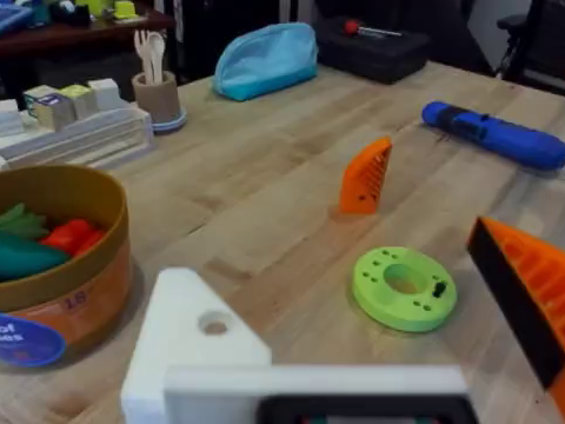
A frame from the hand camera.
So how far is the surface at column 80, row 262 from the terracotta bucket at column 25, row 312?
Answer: 5 cm
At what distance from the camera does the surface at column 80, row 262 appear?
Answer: 26 cm
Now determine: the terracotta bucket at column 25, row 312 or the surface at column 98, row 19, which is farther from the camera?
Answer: the surface at column 98, row 19
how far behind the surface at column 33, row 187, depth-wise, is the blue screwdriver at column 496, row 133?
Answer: 25 cm
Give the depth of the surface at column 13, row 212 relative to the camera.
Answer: 33 cm
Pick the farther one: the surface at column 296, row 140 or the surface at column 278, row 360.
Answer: the surface at column 296, row 140
